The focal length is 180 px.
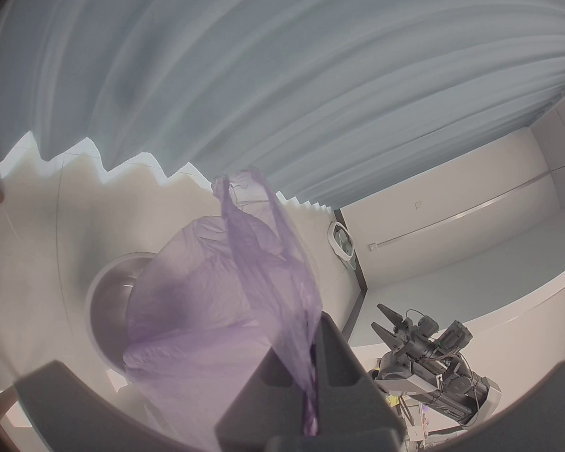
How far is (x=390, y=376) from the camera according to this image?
0.292 m

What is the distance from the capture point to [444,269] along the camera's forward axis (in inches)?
62.83

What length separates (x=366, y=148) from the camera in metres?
0.802

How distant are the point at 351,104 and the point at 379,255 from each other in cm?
181.6

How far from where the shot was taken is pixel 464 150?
3.569 ft

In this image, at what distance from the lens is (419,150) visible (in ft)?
2.958

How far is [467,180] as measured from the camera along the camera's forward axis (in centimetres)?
131.6

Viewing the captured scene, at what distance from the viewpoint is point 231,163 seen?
2.103 ft

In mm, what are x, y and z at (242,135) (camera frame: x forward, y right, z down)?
(553, -132, -287)

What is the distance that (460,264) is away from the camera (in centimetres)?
147.9

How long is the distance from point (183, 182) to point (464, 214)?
242.0 centimetres

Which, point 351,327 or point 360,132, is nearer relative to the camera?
point 360,132

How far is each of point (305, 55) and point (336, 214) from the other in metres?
1.894

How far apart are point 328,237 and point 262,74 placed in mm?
1493

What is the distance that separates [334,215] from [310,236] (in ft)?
2.593

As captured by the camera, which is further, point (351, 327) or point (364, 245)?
point (364, 245)

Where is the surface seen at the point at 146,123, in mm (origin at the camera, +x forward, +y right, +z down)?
(367, -347, -247)

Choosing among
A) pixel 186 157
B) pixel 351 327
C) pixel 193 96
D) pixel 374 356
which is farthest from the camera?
pixel 351 327

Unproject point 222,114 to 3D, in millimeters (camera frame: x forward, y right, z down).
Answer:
(400, -152, -270)

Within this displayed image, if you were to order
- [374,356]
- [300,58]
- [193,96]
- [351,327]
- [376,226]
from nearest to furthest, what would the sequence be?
[300,58] < [193,96] < [374,356] < [351,327] < [376,226]

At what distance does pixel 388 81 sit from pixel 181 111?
589 mm

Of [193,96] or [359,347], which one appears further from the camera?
[359,347]

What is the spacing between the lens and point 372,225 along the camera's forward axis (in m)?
1.895
